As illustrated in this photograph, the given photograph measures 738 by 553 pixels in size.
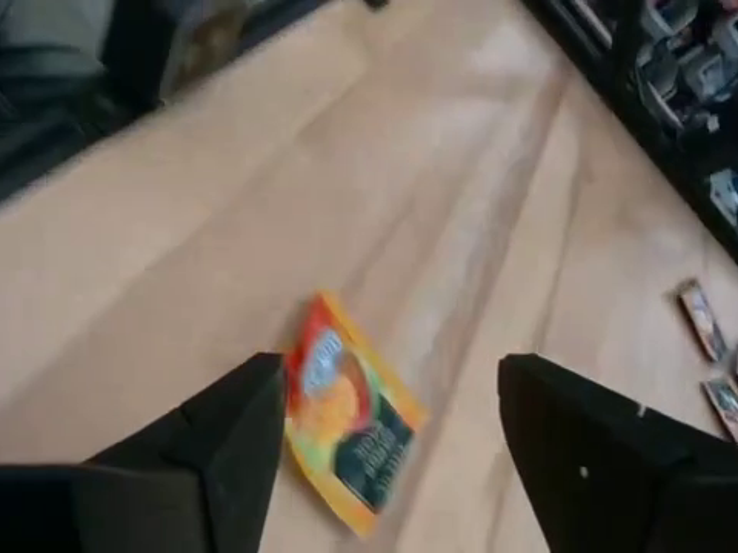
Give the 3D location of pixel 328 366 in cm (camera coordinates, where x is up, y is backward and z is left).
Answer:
(-3.7, -20.2, 1.7)

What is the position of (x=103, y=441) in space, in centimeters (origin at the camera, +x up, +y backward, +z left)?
(-5.0, -14.5, 8.1)

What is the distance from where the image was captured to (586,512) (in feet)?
0.245

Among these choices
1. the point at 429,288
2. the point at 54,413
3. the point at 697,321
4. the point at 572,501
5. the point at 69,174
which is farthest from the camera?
the point at 697,321

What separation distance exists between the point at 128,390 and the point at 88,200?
0.228 feet

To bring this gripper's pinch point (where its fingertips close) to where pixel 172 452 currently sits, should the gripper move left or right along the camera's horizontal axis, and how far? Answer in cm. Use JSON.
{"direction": "left", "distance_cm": 2.9}

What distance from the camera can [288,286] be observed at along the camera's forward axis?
0.685 feet

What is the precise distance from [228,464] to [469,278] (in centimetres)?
23.4

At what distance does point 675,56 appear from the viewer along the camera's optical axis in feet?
6.172

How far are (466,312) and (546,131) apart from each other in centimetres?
22.8

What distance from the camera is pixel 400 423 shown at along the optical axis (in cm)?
21.5

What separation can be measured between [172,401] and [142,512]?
12.8cm

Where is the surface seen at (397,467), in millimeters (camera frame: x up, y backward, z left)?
(-79, -206, -11)

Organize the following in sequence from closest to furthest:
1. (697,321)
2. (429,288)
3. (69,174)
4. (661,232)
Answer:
(69,174) → (429,288) → (697,321) → (661,232)

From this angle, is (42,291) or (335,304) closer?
(42,291)

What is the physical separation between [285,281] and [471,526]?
0.442ft

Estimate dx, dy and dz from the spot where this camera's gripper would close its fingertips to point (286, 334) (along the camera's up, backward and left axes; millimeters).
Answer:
(-4, -90, 38)

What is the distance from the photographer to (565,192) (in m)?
0.399

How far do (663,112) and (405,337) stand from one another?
0.501 metres

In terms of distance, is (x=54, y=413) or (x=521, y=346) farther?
(x=521, y=346)

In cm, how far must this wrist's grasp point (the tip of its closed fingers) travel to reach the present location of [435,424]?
13.3

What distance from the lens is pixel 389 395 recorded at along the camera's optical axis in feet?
0.715

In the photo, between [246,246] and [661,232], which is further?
[661,232]

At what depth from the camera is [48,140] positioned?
168 millimetres

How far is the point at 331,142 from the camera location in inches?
10.23

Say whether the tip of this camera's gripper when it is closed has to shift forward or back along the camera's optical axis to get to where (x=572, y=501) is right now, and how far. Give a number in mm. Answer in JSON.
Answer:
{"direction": "back", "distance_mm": 31}

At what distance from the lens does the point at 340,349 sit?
0.684 ft
